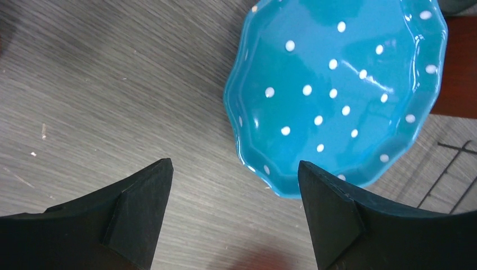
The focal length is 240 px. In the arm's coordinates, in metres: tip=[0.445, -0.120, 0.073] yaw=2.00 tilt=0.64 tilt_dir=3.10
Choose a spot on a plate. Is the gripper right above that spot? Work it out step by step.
Plate: at (333, 85)
Going straight down, the gripper lands at: (213, 139)
Offset right in the picture ≈ 0.101 m
Offset up in the picture ≈ 0.042 m
Picture right, in the arm's axes = (cos(yaw), sin(yaw)) = (cos(2.00), sin(2.00)) = (-0.416, 0.909)
Picture up, in the arm's axes = (-sin(yaw), cos(yaw)) = (-0.909, -0.416)
Move = offset right × picture right + offset up × picture up = 0.101 × (-0.416, 0.909) + 0.042 × (-0.909, -0.416) = (-0.080, 0.074) m
New position = tip + move = (0.445, -0.120) + (-0.080, 0.074) = (0.365, -0.046) m
Distance to move = √((-0.080)² + 0.074²) = 0.109 m
Lined up (within 0.02 m)? 0.109 ≥ 0.02, so no
